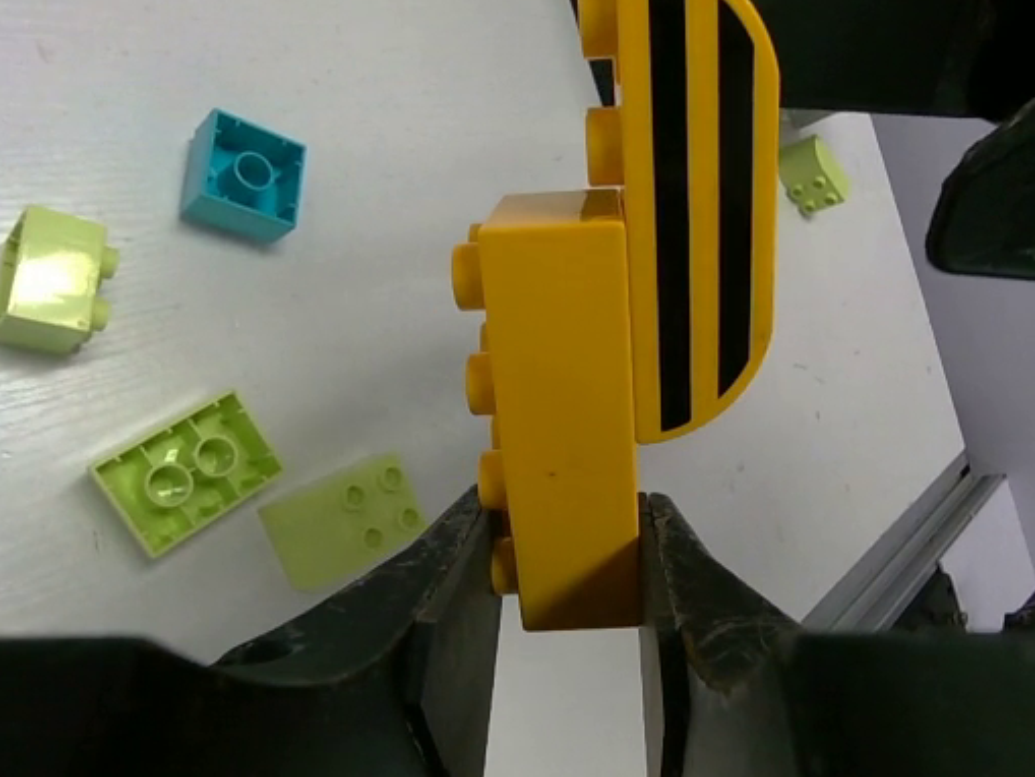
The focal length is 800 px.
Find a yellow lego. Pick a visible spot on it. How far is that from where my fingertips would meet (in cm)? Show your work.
Where the fingertips would meet: at (572, 508), depth: about 14.9 cm
Yellow lego: at (627, 300), depth: about 9.9 cm
Forward = object depth - fingertip depth = 9.9 - 14.9 = -5.0 cm
Right of the fingertips: about 0.9 cm
Down from the fingertips: about -3.1 cm
Distance = sqrt(forward^2 + right^2 + down^2) = sqrt((-5.0)^2 + 0.9^2 + (-3.1)^2) = 6.0 cm
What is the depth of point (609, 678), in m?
0.375
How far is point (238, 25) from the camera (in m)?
0.291
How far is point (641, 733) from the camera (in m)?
0.384
